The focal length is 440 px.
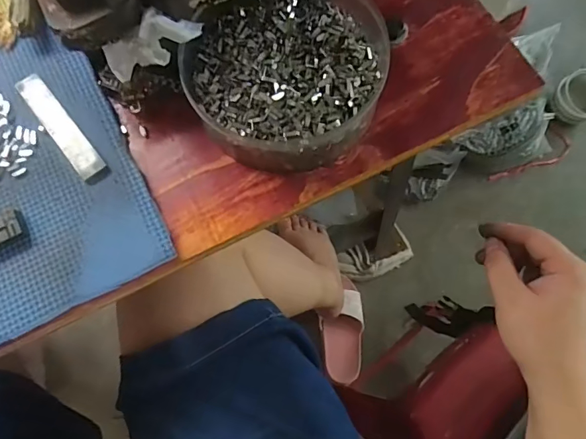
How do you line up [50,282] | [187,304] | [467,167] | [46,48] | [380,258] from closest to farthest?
[50,282], [46,48], [187,304], [380,258], [467,167]

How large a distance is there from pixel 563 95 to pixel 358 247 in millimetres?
640

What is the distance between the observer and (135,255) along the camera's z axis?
286 millimetres

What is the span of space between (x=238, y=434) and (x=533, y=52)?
93.0cm

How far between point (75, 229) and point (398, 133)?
0.233 metres

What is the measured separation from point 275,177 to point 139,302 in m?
0.199

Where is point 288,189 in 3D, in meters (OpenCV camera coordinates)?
(-0.003, -0.021, 0.304)

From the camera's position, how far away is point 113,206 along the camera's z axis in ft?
0.973

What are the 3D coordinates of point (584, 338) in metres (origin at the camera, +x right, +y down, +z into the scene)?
(0.192, 0.078, 0.289)

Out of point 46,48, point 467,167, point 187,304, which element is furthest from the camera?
point 467,167

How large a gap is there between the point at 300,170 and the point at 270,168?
2.2 centimetres

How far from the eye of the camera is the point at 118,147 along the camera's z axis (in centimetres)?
31.1

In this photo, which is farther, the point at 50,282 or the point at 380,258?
the point at 380,258

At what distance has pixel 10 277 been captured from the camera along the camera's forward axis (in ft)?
0.942

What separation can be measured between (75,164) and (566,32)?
1183 mm

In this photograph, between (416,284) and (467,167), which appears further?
(467,167)

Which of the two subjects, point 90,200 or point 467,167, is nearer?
point 90,200

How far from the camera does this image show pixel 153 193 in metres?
0.310

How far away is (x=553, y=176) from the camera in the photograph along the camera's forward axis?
114.2 cm

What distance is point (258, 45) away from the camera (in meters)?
0.293

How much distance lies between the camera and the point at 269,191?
0.993 ft

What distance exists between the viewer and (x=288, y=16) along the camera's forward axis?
0.301 metres

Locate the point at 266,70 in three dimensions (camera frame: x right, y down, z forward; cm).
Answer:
(-1.7, -9.9, 28.9)
